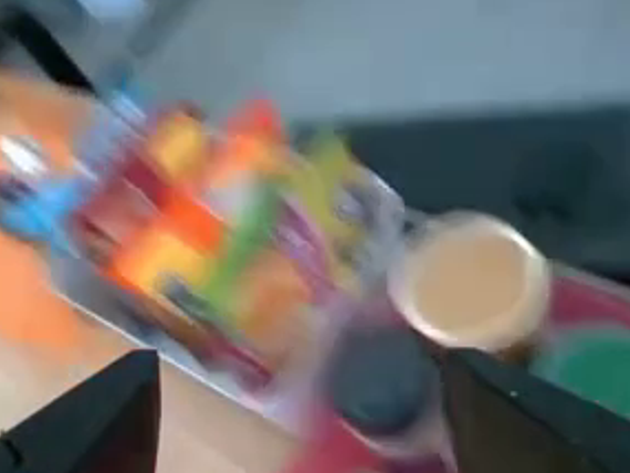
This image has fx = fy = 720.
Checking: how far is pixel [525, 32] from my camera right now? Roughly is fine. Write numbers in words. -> One hundred sixty-seven centimetres.
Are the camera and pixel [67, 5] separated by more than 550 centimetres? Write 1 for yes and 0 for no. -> 0
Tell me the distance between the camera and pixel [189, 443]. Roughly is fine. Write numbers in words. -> Forty-three centimetres.
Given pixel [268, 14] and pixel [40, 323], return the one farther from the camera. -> Pixel [268, 14].
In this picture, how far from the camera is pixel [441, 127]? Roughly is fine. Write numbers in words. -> Ninety-six centimetres.
